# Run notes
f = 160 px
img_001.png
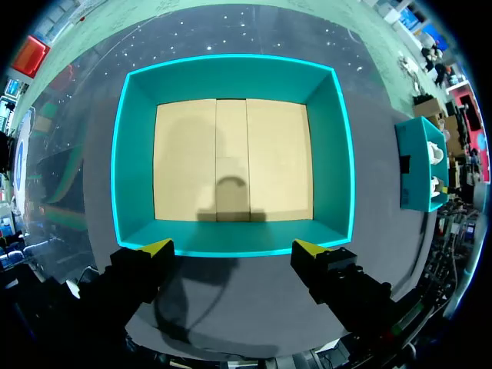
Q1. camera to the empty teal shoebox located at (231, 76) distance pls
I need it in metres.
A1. 0.252 m

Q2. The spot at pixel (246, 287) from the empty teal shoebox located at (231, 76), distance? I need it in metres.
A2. 0.458 m

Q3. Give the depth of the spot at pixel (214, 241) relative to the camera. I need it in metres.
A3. 0.232 m

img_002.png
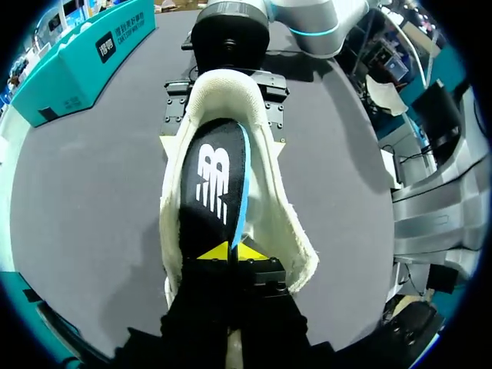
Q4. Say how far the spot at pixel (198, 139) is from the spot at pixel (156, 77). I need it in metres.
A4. 0.216 m

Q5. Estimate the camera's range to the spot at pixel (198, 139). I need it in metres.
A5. 0.114 m

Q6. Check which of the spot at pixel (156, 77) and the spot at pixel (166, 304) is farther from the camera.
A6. the spot at pixel (156, 77)

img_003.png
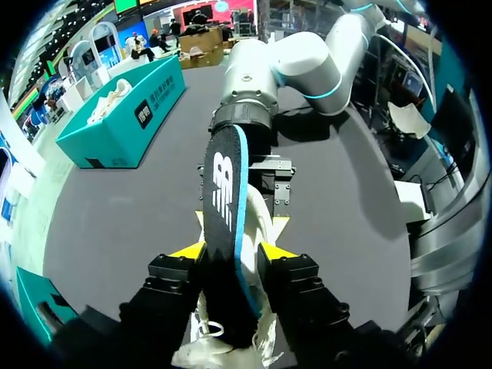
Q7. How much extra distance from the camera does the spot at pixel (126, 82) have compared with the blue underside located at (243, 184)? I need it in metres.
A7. 0.275 m

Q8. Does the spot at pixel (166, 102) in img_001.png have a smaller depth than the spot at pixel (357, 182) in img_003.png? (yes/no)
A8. no

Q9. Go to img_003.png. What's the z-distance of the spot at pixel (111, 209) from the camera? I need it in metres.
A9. 0.261 m

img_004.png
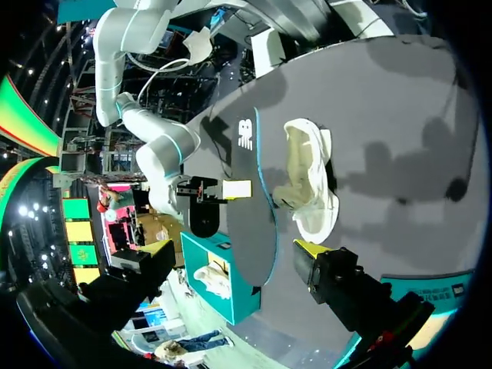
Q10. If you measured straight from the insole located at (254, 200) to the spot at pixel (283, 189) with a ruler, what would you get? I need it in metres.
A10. 0.120 m

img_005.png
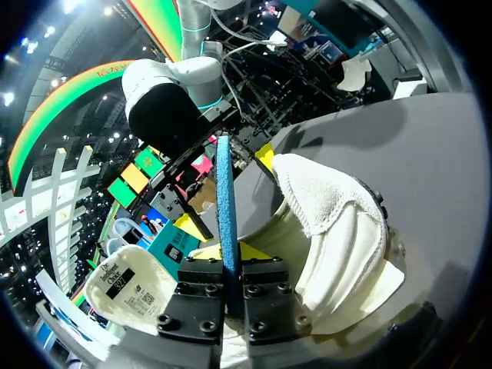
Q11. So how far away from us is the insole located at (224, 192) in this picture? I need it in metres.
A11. 0.091 m

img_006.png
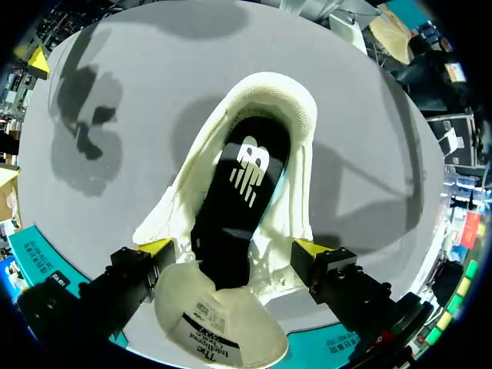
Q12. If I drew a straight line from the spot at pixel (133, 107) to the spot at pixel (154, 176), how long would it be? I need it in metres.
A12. 0.103 m

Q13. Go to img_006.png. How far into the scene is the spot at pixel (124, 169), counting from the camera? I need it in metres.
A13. 0.176 m

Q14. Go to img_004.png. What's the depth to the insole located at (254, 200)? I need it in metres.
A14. 0.210 m

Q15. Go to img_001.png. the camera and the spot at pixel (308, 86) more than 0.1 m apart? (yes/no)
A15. yes

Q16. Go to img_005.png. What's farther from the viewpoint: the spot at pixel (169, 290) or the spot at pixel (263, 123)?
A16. the spot at pixel (263, 123)

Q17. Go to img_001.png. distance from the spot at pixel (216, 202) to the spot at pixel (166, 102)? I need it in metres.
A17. 0.258 m

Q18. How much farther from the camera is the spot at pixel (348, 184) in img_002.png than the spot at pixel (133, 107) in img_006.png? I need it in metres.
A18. 0.054 m

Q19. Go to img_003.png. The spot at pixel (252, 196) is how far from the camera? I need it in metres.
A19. 0.140 m

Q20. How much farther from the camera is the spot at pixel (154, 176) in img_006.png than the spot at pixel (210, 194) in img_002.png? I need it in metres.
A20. 0.069 m

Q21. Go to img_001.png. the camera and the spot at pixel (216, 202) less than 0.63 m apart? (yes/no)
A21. yes

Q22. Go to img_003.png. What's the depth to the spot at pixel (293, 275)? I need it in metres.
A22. 0.072 m

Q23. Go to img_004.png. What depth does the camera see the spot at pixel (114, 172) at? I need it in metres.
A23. 1.747 m

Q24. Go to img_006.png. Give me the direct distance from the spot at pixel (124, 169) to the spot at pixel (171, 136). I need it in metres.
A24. 0.081 m

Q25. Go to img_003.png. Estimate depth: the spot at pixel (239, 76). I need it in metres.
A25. 0.212 m

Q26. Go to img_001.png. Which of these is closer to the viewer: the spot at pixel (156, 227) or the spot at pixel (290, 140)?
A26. the spot at pixel (156, 227)

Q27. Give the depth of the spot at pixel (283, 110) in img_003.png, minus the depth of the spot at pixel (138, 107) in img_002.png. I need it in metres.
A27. 0.203 m

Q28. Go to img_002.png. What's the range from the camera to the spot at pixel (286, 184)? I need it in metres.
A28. 0.199 m

